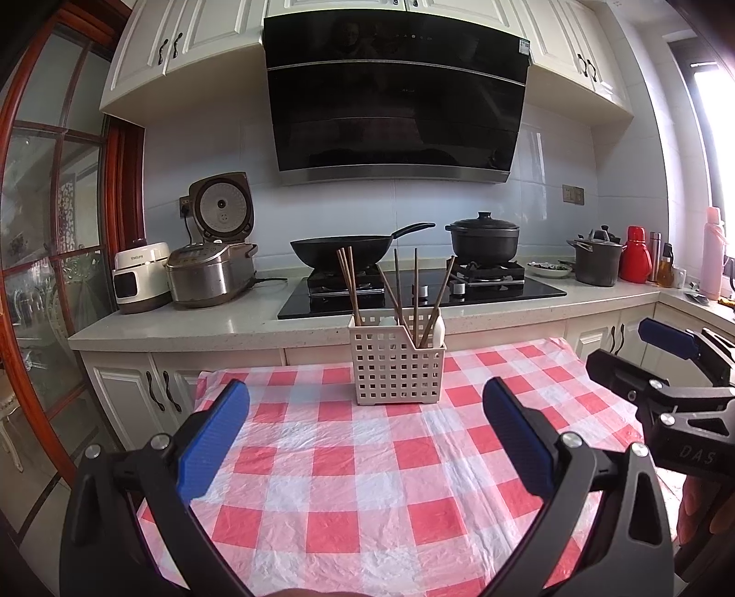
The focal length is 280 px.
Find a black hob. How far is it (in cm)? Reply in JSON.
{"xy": [299, 305], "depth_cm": 71.2}
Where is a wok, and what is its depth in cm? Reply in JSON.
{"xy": [317, 253], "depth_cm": 74.9}
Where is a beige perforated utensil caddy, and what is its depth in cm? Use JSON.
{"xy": [391, 372], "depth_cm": 43.9}
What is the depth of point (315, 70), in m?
0.66
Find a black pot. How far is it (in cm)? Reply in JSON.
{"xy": [488, 241], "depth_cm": 77.3}
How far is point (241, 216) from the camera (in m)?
0.96
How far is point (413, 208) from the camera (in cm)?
110.2
